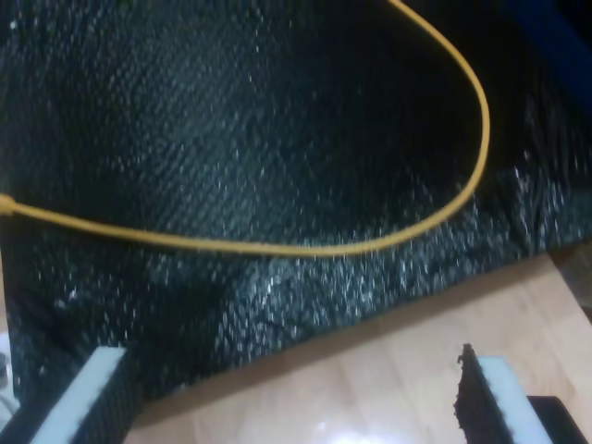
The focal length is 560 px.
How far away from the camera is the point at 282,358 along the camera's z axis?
0.492 meters

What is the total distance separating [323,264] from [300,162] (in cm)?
9.8

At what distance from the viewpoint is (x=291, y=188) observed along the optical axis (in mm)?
480

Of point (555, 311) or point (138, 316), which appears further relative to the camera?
point (555, 311)

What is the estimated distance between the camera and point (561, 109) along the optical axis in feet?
1.708

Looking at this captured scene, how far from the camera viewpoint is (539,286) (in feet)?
1.736

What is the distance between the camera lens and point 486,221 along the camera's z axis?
46.8 cm

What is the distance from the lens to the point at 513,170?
19.33 inches

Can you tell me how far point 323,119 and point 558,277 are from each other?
0.265 meters

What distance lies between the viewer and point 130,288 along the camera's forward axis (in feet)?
1.437

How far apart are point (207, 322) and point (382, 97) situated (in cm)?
26.1

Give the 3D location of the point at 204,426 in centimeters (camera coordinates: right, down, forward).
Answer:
(-8.0, 17.0, 46.6)

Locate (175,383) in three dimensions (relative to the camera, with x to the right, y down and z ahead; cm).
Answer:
(-9.2, 11.8, 40.8)

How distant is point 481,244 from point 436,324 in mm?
93

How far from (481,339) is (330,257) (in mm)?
165

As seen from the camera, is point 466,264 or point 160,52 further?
point 160,52

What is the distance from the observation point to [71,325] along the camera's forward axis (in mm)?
424

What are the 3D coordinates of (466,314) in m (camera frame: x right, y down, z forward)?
(0.149, 0.085, 0.515)

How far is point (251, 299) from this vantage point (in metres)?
0.436

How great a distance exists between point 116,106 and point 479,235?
0.337 m

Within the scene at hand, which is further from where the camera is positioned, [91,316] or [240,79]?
[240,79]
